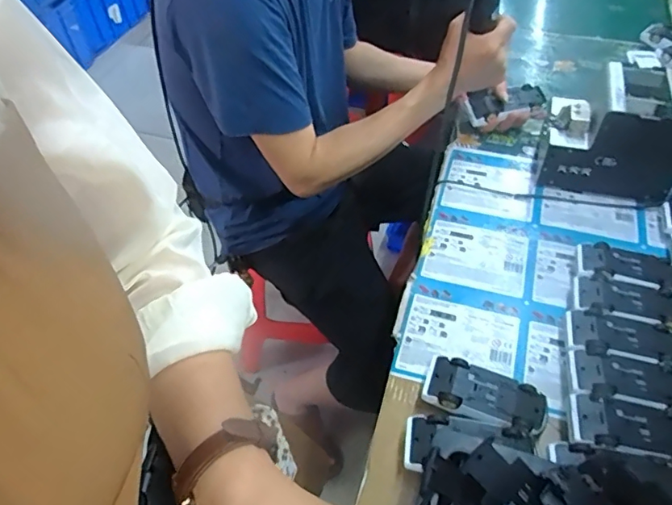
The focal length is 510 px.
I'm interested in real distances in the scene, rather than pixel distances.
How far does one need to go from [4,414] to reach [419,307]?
52.2 cm

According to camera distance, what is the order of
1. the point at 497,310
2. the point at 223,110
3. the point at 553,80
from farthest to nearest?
the point at 553,80 > the point at 223,110 > the point at 497,310

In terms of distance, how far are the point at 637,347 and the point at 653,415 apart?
0.253 ft

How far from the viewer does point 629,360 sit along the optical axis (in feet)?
1.736

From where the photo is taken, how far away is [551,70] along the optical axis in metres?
0.965

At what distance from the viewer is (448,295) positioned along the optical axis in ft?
2.111

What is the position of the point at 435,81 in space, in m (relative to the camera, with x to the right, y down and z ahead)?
(0.137, -0.235, 0.699)

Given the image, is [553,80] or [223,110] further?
[553,80]

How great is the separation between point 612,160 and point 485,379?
0.378 meters

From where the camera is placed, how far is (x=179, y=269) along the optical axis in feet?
1.090

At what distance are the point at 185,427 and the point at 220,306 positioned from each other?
0.088m

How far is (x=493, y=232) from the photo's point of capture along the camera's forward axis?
0.710 m

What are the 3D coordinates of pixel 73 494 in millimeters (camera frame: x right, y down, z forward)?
(-86, 79, 166)

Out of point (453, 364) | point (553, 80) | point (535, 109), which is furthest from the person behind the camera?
point (553, 80)

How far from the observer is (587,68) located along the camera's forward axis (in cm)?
94.3

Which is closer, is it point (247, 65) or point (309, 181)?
point (247, 65)

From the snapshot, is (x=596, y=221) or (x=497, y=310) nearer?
(x=497, y=310)

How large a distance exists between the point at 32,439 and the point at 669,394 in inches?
22.44

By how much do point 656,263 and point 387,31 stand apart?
3.551 ft

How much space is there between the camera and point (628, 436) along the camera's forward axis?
0.480 metres

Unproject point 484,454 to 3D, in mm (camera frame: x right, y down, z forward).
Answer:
(122, 166, 406)

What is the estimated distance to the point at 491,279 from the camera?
2.151 feet

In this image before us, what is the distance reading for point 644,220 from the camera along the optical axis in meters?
0.698
